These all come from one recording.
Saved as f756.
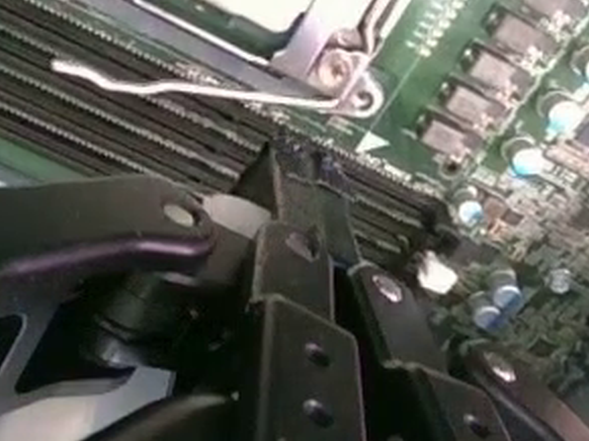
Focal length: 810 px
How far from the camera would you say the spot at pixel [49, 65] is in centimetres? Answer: Approximately 19.9 centimeters.
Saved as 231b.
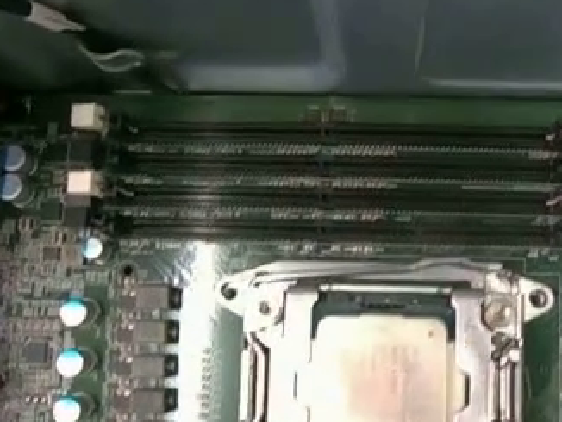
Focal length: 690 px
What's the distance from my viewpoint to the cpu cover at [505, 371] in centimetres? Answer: I'd estimate 19.0 centimeters.
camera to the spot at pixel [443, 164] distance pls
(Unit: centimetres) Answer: Looks like 20.8 centimeters.
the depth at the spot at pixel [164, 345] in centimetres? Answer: Roughly 21.1 centimeters from the viewpoint.
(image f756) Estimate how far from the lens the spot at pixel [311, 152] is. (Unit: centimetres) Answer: It's 16.1 centimeters away.
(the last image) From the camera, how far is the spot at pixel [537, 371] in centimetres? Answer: 19.4 centimeters.
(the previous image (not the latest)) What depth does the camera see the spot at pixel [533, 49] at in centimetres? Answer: It's about 20.3 centimeters away.
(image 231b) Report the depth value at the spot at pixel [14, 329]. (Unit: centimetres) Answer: Depth: 21.9 centimeters.
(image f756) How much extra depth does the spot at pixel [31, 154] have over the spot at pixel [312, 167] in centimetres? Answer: By about 5.6 centimeters.
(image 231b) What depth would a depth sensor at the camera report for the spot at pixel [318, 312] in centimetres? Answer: It's roughly 20.2 centimeters from the lens.
